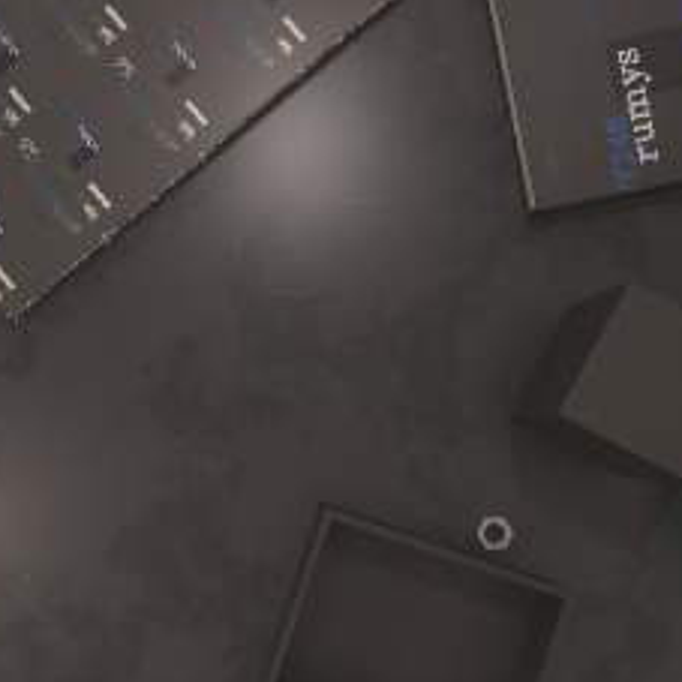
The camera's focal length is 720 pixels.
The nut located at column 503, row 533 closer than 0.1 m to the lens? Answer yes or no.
no
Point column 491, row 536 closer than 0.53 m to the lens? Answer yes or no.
yes
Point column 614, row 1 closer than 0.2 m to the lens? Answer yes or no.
no
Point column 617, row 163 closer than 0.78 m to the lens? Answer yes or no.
yes
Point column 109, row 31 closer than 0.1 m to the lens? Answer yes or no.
no
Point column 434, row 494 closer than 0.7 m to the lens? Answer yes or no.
yes
